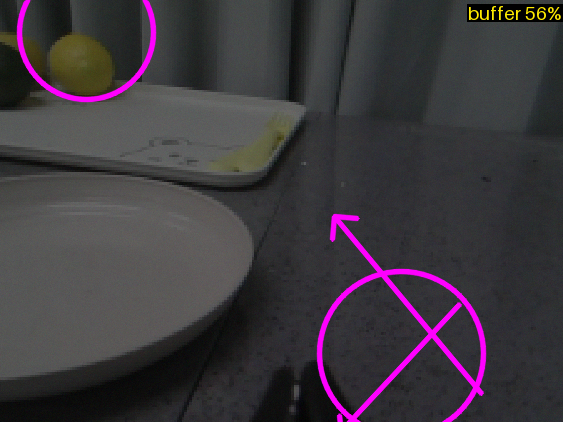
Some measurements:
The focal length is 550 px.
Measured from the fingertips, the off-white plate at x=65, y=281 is 8in away.
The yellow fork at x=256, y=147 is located 15in from the end effector's fingertips.
